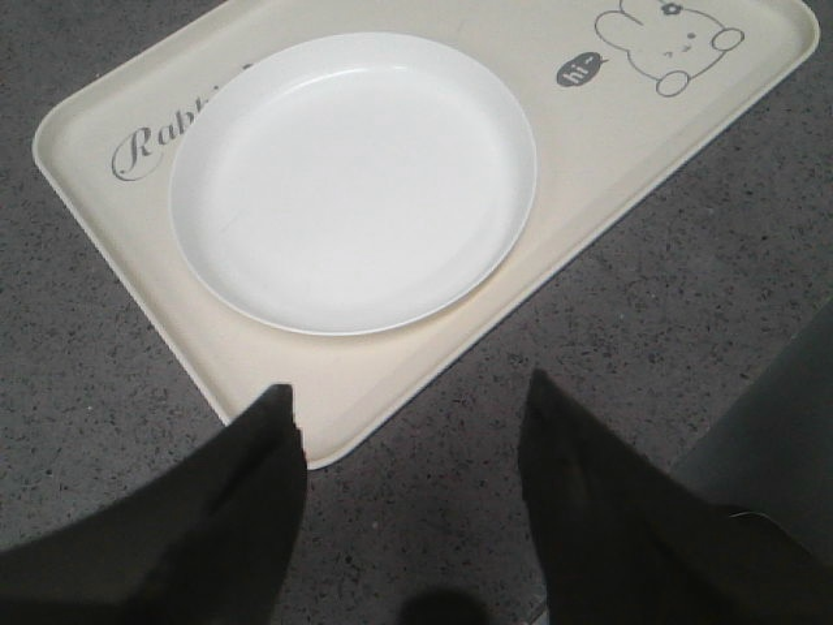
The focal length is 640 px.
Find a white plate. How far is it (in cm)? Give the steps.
Position in the image: (354, 179)
Edge pixels: (172, 183), (535, 183)
Size in pixels = 535 - 172 = 363 px
Physical size ≈ 18.4 cm
Depth = focal length × physical size / size in pixels = 640 × 18.4 / 363 = 32.4 cm
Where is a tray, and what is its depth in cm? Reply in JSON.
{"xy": [626, 85], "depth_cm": 35.3}
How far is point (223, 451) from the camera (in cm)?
8.8
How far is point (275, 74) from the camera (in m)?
0.36
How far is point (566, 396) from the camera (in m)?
0.11
